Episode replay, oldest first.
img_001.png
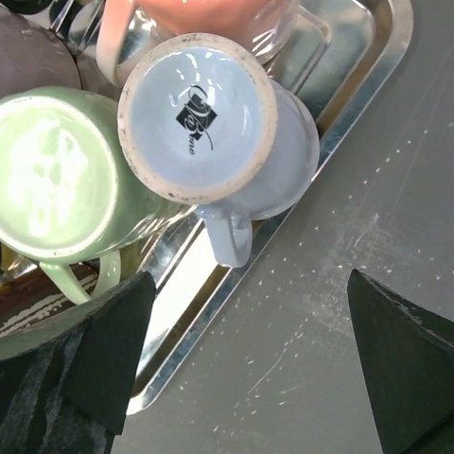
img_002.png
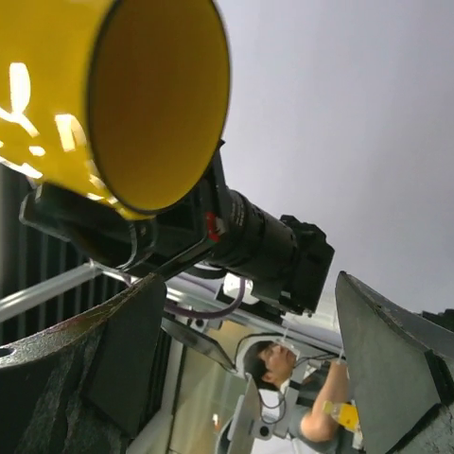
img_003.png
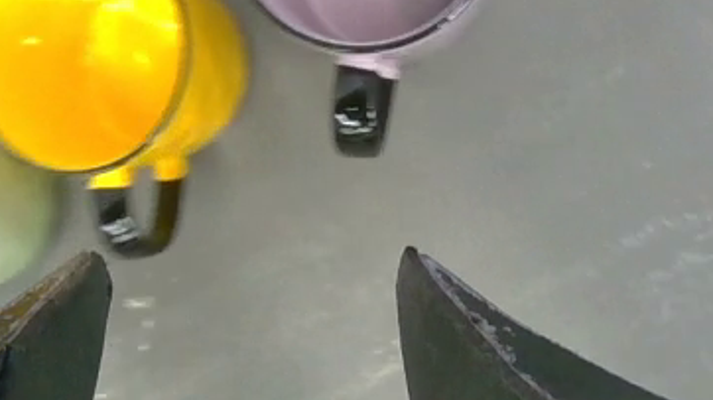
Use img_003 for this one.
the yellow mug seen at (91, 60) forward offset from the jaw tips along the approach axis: 187 millimetres.
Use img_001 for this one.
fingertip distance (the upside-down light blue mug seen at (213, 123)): 65 millimetres.
